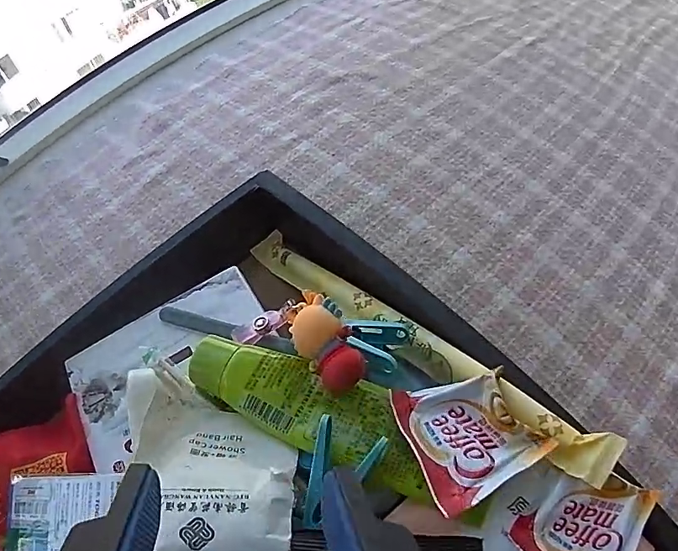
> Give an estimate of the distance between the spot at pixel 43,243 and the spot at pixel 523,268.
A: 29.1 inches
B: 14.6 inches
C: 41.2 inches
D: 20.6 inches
B
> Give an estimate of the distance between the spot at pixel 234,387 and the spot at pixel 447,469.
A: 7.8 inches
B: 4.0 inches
B
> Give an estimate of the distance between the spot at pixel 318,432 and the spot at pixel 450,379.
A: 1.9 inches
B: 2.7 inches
B
